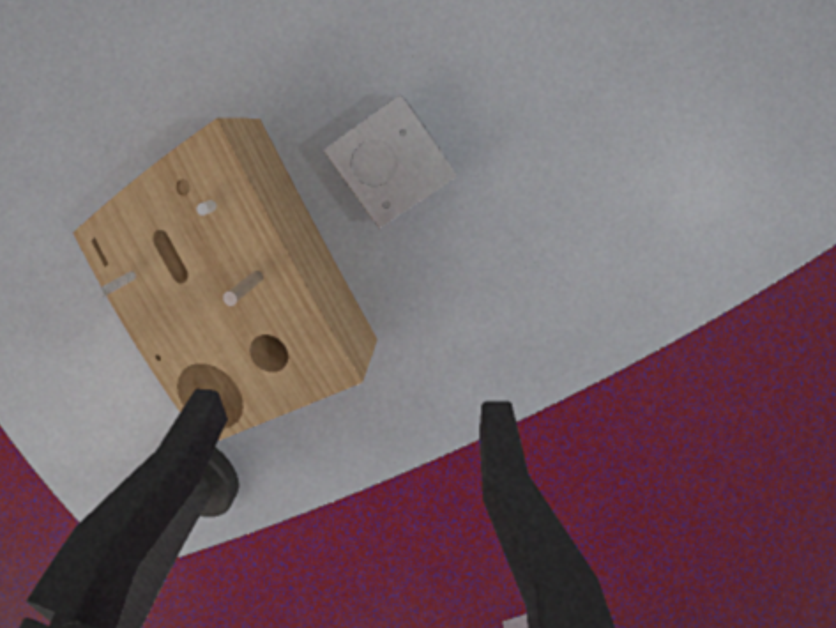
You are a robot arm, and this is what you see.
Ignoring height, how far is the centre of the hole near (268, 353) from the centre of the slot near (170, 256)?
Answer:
Roughly 88 millimeters.
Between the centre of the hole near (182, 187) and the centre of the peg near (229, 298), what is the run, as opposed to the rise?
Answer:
Roughly 71 millimeters.
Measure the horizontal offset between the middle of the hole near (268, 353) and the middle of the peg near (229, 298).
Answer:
Roughly 50 millimeters.
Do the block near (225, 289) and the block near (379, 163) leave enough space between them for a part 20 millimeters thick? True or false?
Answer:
True.
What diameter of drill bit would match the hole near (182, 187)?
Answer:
Roughly 10 millimeters.
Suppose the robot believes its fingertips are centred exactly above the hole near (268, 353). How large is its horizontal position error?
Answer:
Roughly 97 millimeters.
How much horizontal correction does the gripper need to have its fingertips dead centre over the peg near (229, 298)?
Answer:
Roughly 84 millimeters.
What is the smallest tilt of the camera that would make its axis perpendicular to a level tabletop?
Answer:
Roughly 21°.
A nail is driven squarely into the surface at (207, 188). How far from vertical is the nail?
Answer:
Roughly 0°.
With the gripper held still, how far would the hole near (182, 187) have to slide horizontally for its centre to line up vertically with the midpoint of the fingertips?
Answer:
Roughly 140 millimeters.
